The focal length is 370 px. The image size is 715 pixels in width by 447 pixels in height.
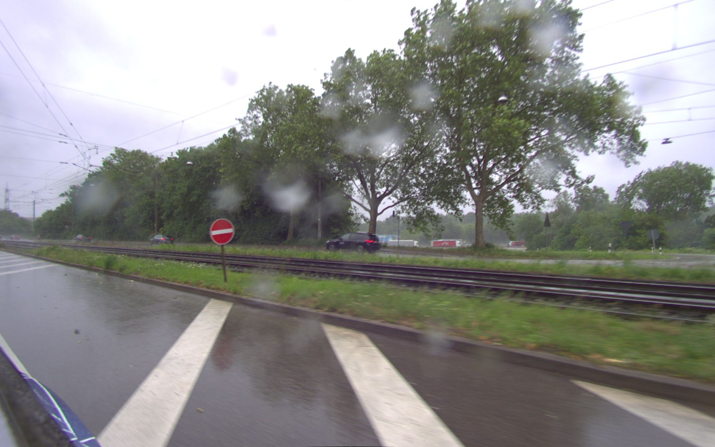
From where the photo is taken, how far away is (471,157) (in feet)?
80.1

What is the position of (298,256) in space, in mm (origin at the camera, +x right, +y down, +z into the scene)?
(-2731, 1715, 19050)

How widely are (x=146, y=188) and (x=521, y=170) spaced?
63612mm

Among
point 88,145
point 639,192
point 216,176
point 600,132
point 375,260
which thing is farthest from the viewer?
point 639,192

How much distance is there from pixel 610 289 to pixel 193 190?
54741mm

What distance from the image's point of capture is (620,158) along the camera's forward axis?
25.3m

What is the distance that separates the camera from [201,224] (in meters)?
55.5

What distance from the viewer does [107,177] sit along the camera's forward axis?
234 ft

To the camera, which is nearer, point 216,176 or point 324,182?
point 324,182

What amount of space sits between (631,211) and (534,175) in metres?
60.0

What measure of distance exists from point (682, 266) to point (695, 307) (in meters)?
4.50

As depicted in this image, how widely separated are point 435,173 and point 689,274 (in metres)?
24.3

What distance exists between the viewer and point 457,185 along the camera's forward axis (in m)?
30.2

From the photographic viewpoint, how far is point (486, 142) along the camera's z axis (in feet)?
79.2

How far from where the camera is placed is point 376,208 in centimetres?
3637

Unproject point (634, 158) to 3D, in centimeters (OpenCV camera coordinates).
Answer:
(1882, -412, 2472)

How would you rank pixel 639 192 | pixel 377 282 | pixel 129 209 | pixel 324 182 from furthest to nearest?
pixel 639 192 → pixel 129 209 → pixel 324 182 → pixel 377 282

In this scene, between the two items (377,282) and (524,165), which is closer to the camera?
(377,282)

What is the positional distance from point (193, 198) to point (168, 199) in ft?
38.0

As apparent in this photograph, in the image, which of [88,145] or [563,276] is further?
[88,145]

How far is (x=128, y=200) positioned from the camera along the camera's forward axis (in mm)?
68701

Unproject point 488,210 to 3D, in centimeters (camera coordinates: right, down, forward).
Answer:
(1231, -104, 3356)

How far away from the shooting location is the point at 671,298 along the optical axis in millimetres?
6956
